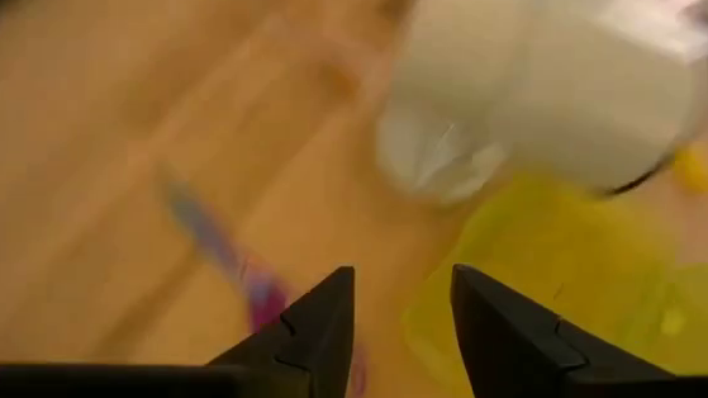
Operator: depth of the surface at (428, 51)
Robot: 20.3 centimetres.
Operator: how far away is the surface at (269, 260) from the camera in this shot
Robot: 30.0 centimetres.
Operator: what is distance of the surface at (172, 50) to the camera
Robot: 32.4 centimetres.
